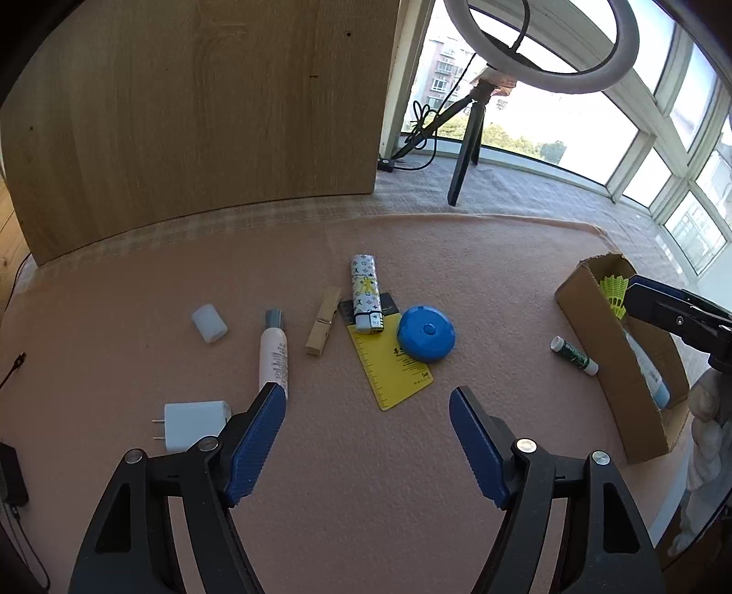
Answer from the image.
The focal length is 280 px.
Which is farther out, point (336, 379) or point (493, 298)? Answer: Point (493, 298).
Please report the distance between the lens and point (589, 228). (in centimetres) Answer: ~43.7 cm.
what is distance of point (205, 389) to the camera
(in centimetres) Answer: ~18.3 cm.
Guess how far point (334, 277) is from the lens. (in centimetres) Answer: ~25.9 cm.
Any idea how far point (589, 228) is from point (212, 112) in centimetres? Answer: ~66.7 cm.
